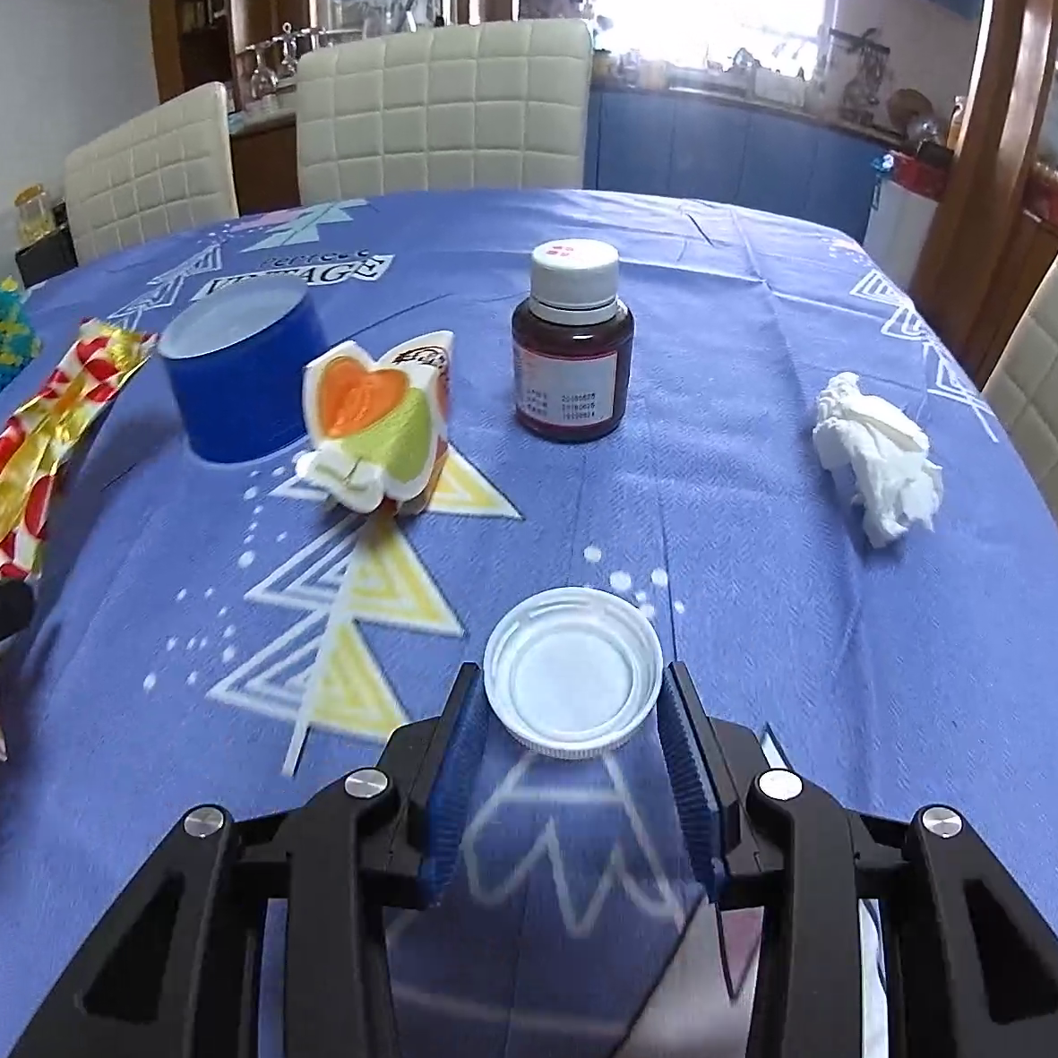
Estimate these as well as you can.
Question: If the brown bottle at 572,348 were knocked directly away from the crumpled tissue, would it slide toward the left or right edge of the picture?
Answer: left

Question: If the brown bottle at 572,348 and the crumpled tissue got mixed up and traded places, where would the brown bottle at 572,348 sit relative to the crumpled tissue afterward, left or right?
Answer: right

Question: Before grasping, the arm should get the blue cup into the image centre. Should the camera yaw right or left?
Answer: left

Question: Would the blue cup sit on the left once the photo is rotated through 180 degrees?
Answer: no

